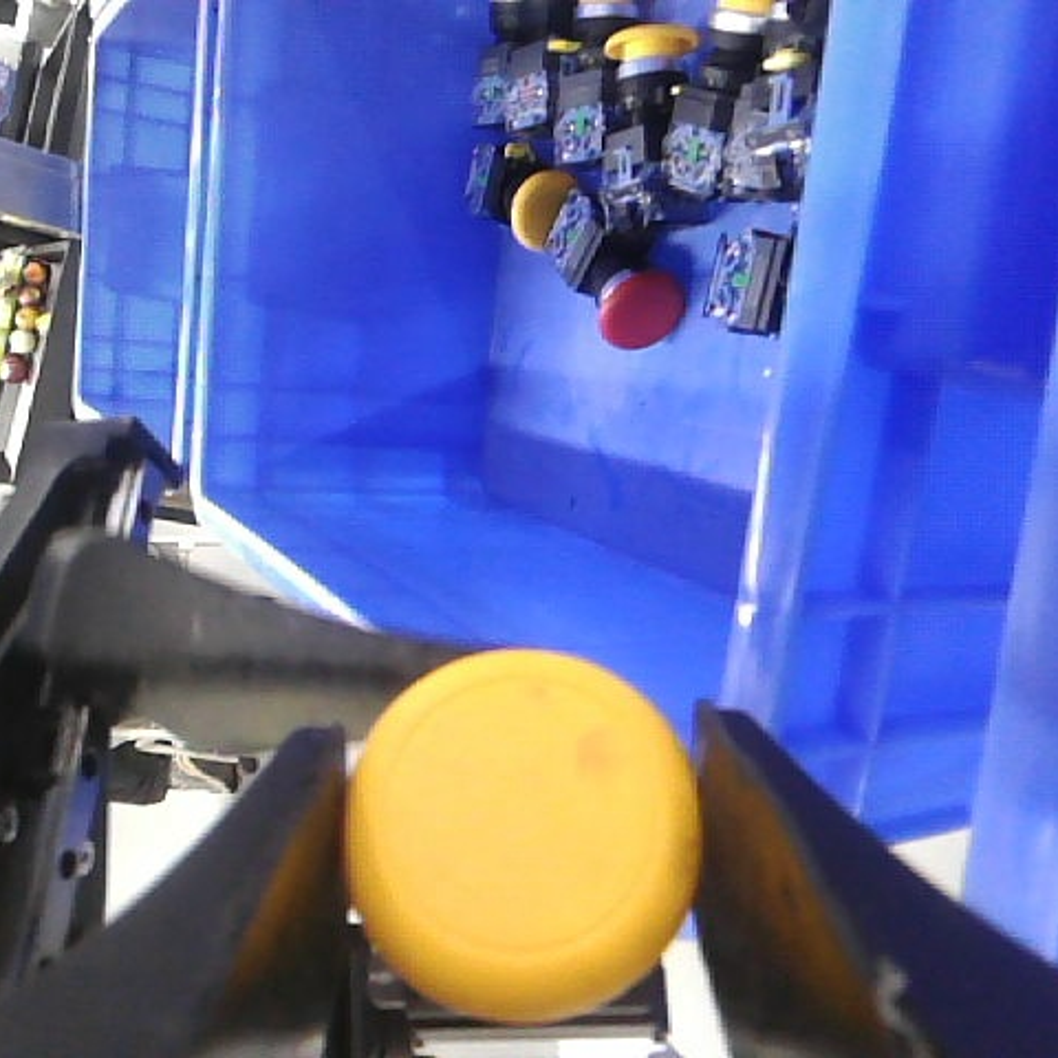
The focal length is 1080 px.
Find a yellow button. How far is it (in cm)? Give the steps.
Position in the image: (525, 836)
Edge pixels: (347, 836), (699, 836)
Size in the image = 699 − 347 = 352 px
Actual size ≈ 3.3 cm
Distance from the camera = focal length × actual size ÷ size in the image = 1080 × 3.3 ÷ 352 = 10.1 cm
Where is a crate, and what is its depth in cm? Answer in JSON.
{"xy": [351, 287], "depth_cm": 53.0}
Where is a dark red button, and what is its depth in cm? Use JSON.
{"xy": [638, 311], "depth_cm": 42.9}
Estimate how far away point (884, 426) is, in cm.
18.6
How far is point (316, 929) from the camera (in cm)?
9.5
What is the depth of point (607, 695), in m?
0.105
